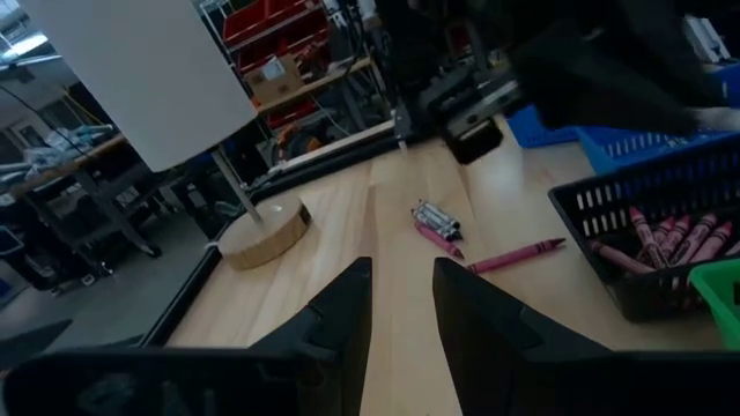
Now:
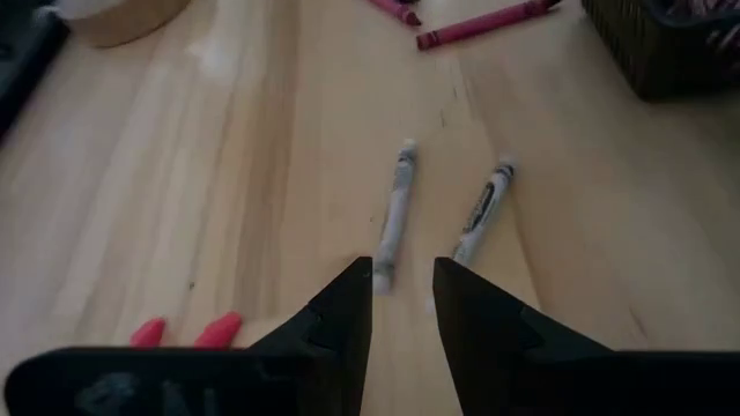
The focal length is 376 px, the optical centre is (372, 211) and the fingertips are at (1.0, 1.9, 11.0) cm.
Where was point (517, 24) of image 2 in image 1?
[533, 258]
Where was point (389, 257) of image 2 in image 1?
out of view
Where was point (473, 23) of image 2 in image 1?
[501, 258]
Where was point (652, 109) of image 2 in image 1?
[635, 326]
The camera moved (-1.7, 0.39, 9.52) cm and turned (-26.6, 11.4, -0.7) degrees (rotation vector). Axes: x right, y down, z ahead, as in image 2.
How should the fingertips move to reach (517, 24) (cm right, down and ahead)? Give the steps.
Same point in image 1: (533, 258)
Lens distortion: small
Without the rotation = (533, 258) rotated by (26.6, -11.4, 0.7) degrees = (455, 82)
Disparity in x = 455 - 517 = -62 px
Pixels from centre = 455 - 372 = 83 px
Depth = (focal length * move right - pixels from centre * move ahead) / disparity = (376 * (-1.7) - 83 * 9.52) / (-62) = (-639.2 - 790.16) / (-62) = -1429.36 / (-62) = 23.1 cm
Right of the camera = (x - centre x) * depth / focal length = (517 - 372) * 23.1 / 376 = 8.9 cm
Down from the camera = (y - centre y) * depth / focal length = (24 - 211) * 23.1 / 376 = -11.5 cm
Offset = (right, down, depth) - fingertips = (8.9, -11.5, 23.1) - (1.0, 1.9, 11.0) = (7.9, -13.4, 12.1) cm
Between the fingers? no
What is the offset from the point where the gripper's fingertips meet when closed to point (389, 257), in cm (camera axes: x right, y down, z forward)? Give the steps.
Same point in image 1: out of view, so can't triangulate
Depth: about 17.3 cm
Right of the camera = (x - centre x) * depth / focal length = (389 - 372) * 17.3 / 376 = 0.8 cm
Down from the camera = (y - centre y) * depth / focal length = (257 - 211) * 17.3 / 376 = 2.1 cm
Offset = (right, down, depth) - fingertips = (0.8, 2.1, 17.3) - (1.0, 1.9, 11.0) = (-0.2, 0.2, 6.3) cm
Between the fingers? no
